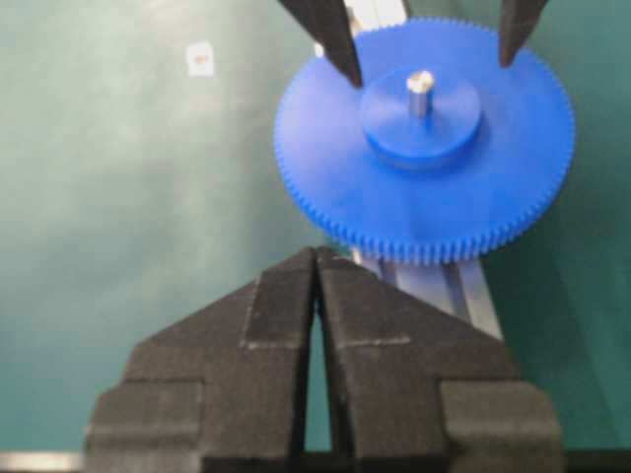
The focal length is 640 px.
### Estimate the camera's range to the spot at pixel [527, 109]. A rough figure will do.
About 0.31 m from the camera.

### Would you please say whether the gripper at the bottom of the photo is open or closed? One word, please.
Closed

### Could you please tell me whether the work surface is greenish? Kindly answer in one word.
Yes

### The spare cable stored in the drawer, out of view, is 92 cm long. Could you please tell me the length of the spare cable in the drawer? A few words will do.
92 cm long

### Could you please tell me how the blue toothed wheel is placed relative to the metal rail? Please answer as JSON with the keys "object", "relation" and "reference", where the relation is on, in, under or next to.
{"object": "blue toothed wheel", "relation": "on", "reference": "metal rail"}

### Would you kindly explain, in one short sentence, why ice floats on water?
Ice floats because it is less dense than liquid water.

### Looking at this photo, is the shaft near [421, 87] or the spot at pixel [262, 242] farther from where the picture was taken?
The spot at pixel [262, 242] sits farther back.

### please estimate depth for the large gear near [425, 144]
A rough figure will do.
It's about 0.30 m away.

